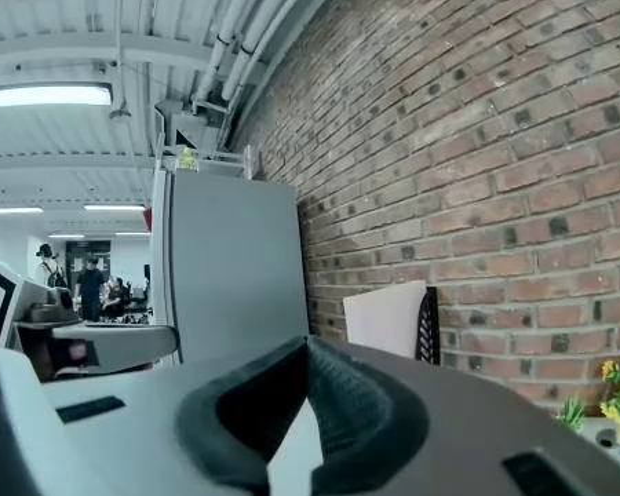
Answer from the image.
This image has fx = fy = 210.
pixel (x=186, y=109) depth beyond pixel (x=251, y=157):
0.228 metres
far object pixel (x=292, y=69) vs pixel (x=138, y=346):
Pixel (x=292, y=69)
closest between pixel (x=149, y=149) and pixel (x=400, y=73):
Pixel (x=400, y=73)
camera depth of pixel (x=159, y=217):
0.554 metres
